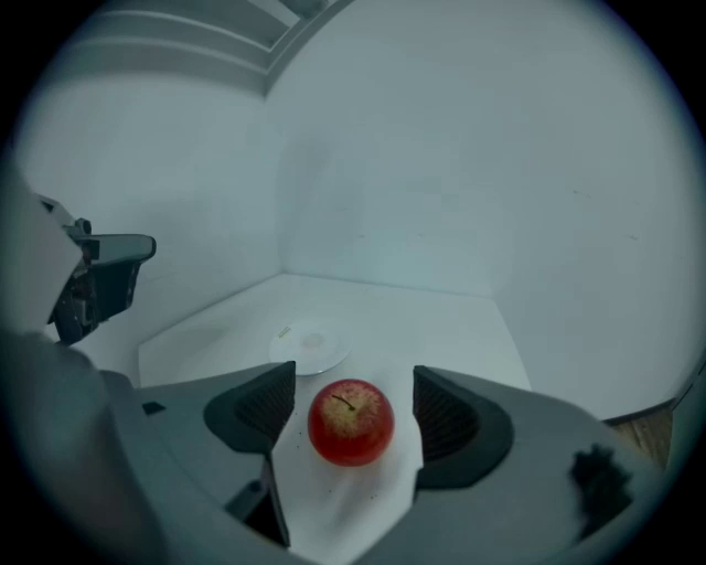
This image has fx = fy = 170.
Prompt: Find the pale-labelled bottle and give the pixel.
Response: I can't tell, because I don't see any pale-labelled bottle.

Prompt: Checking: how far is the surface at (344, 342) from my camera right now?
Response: 29 centimetres.

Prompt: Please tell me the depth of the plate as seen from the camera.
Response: Estimated at 28 centimetres.

